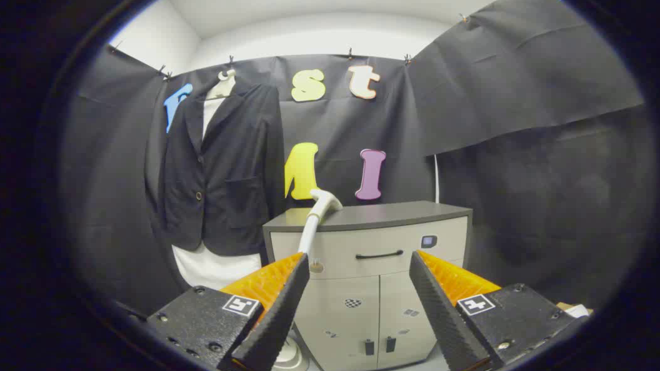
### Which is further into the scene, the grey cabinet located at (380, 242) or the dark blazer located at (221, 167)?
the dark blazer

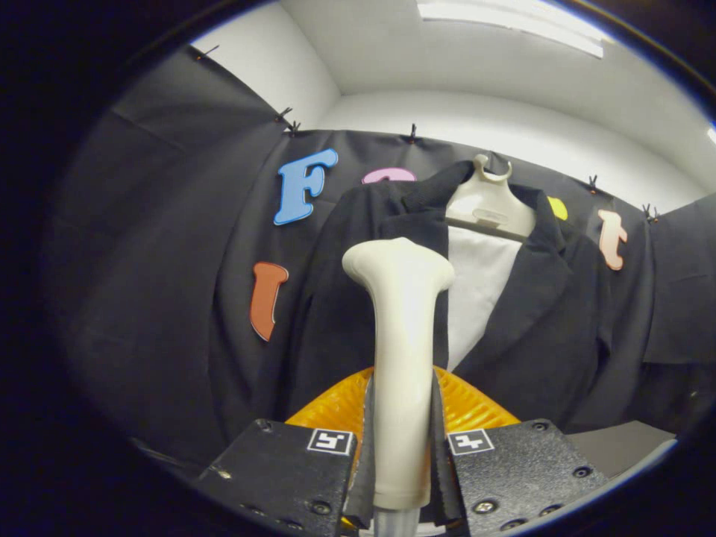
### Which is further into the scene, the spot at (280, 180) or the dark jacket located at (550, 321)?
the spot at (280, 180)

